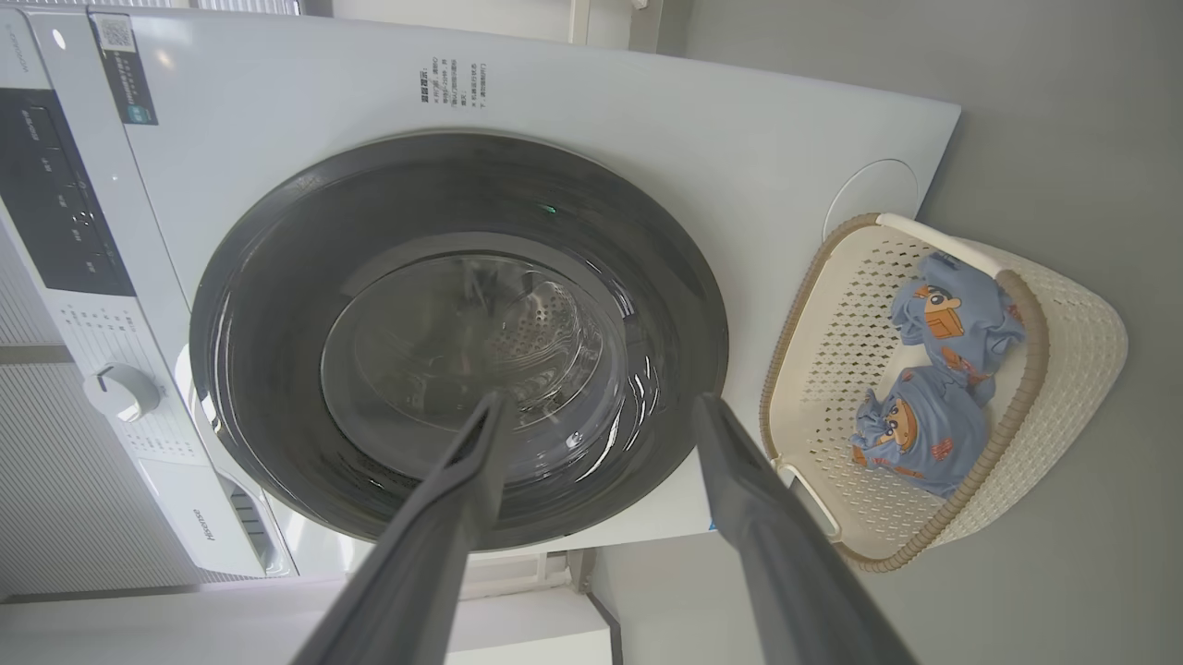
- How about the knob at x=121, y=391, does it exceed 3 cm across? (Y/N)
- Y
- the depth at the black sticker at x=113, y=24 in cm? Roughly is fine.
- 27 cm
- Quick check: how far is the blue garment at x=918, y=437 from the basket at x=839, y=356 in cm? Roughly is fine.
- 14 cm
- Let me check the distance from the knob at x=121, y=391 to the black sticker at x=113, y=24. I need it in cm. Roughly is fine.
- 29 cm
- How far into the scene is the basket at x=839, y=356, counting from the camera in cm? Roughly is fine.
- 52 cm
